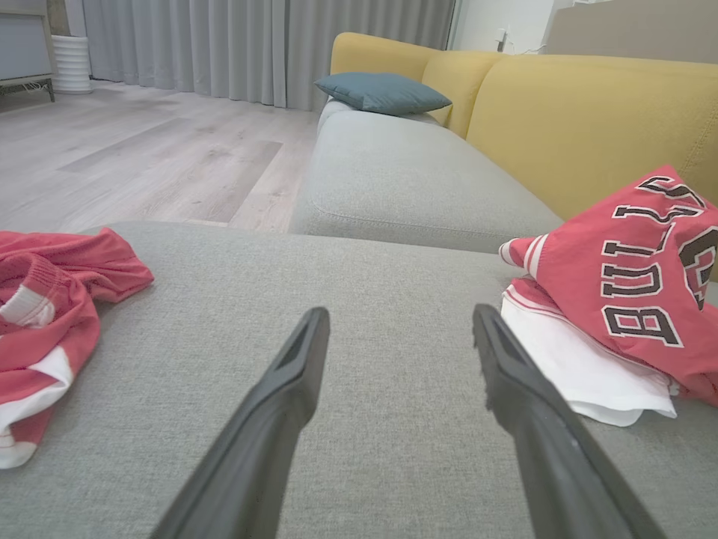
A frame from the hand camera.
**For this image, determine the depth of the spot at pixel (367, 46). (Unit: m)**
About 2.547m.

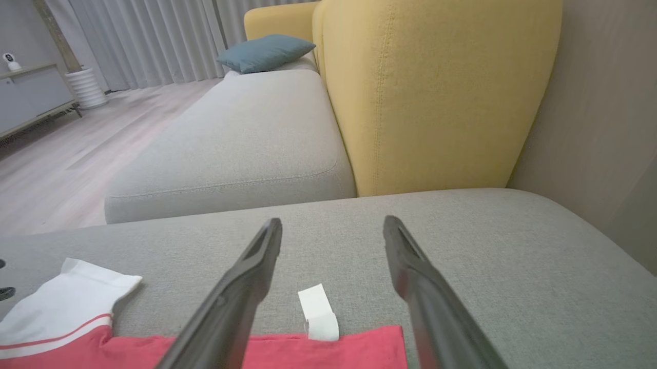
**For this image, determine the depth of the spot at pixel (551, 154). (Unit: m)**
About 0.429m.

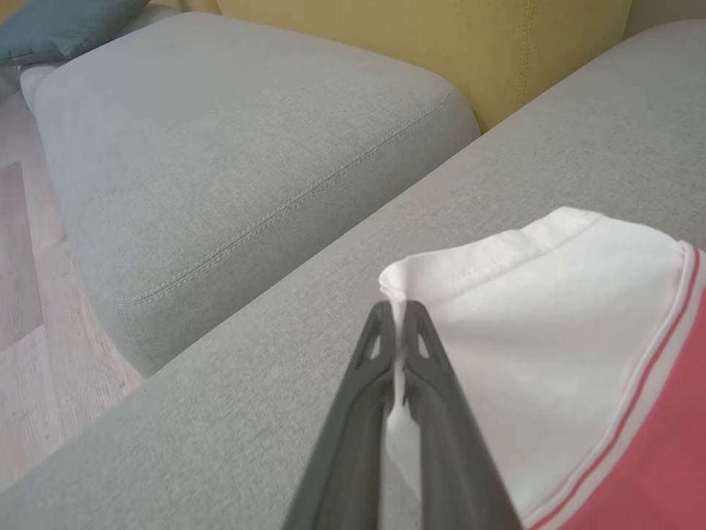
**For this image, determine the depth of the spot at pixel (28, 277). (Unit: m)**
About 1.083m.

